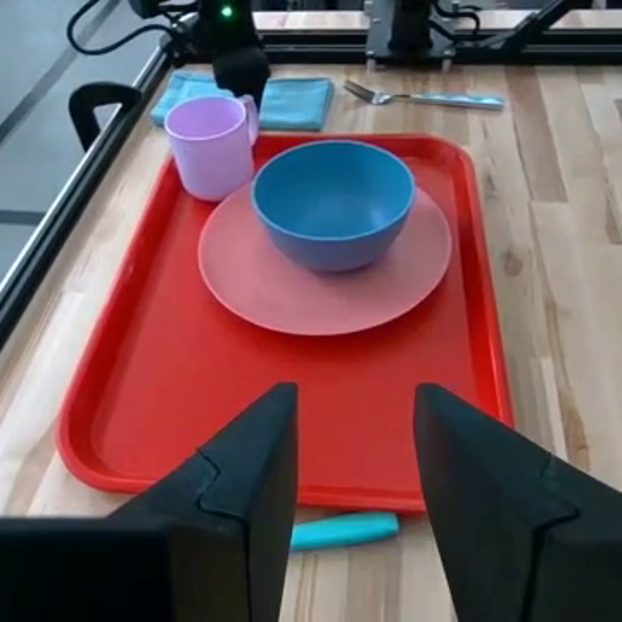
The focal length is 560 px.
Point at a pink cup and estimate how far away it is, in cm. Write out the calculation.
Position in the image: (211, 123)
Edge pixels: (204, 97), (232, 190)
Span in pixels = √((232 − 204)² + (190 − 97)²) = 97 px
Physical span ≈ 10.3 cm
Depth = focal length × physical span / span in pixels = 560 × 10.3 / 97 = 59.5 cm
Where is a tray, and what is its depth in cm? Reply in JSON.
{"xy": [180, 363], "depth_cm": 49.1}
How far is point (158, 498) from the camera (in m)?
0.063
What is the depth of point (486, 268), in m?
0.517
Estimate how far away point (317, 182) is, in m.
0.573
